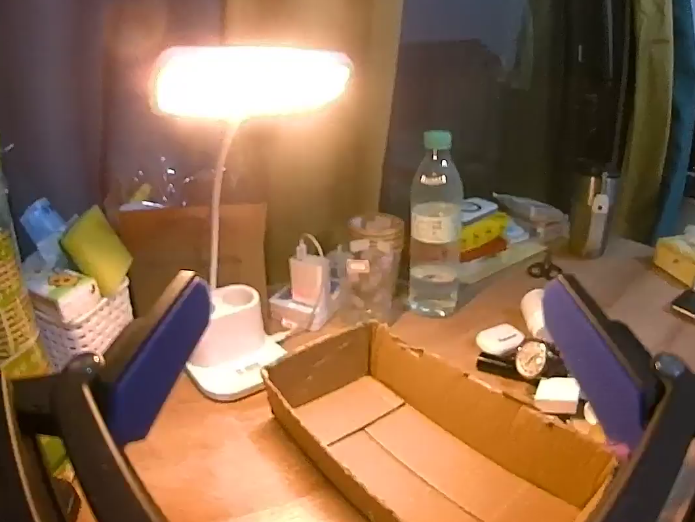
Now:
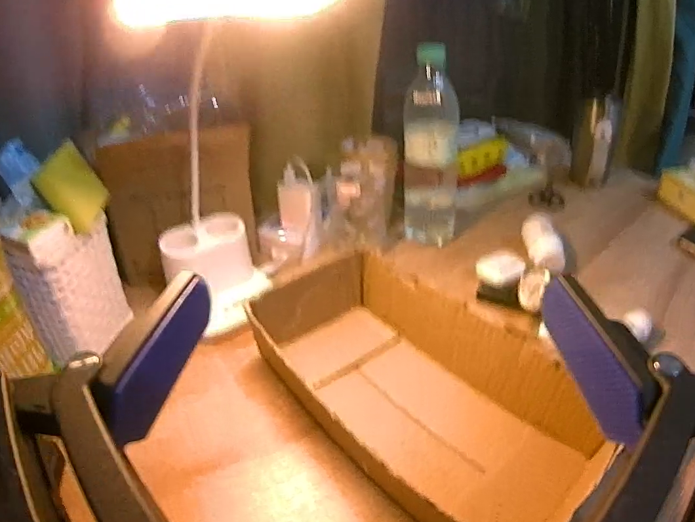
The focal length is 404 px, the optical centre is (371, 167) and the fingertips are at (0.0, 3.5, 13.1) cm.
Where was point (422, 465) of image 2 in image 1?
[425, 515]
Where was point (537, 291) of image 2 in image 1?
[534, 360]
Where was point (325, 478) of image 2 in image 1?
out of view
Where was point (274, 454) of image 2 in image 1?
[285, 506]
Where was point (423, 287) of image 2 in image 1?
[427, 356]
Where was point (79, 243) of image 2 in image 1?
[104, 304]
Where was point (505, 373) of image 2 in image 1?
[502, 435]
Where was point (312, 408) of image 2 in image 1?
[322, 464]
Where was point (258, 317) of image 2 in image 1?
[272, 379]
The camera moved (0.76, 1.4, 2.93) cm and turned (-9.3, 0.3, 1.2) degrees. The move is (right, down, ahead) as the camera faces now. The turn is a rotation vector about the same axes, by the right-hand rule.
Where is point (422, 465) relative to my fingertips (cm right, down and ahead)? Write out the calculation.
Match in image 1: (425, 515)
Lens distortion: too large to triangulate
Depth ≈ 21.1 cm
Right of the camera ≈ 3.4 cm
Down from the camera ≈ 19.7 cm
Offset = (right, down, depth) − fingertips = (3.4, 19.7, 21.1) − (0.0, 3.5, 13.1) = (3.4, 16.2, 8.0) cm
Between the fingers? no
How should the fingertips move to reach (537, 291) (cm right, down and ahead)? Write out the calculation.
Match in image 1: (534, 360)
Lens distortion: too large to triangulate
Depth ≈ 33.6 cm
Right of the camera ≈ 15.3 cm
Down from the camera ≈ 11.5 cm
Offset = (right, down, depth) − fingertips = (15.3, 11.5, 33.6) − (0.0, 3.5, 13.1) = (15.3, 8.0, 20.5) cm
Between the fingers? no
